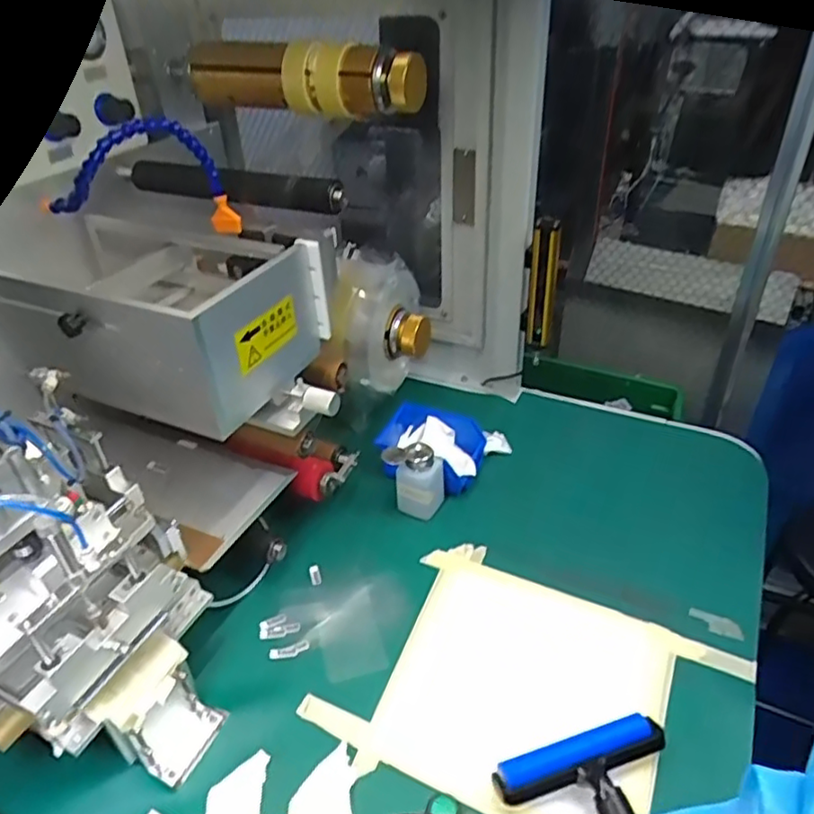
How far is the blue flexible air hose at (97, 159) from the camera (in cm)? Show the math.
Endpoints: (44, 206), (242, 230)
Physical size ≈ 22.5 cm
Apparent size = √((242 - 44)² + (230 - 206)²) = 199 px
Focal length ≈ 640 px
Depth = focal length · physical size / apparent size = 640 · 22.5 / 199 = 72.4 cm
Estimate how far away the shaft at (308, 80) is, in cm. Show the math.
Endpoints: (186, 69), (428, 87)
Physical size ≈ 30.2 cm
Apparent size = √((428 - 186)² + (87 - 69)²) = 243 px
Depth = focal length · physical size / apparent size = 640 · 30.2 / 243 = 79.5 cm
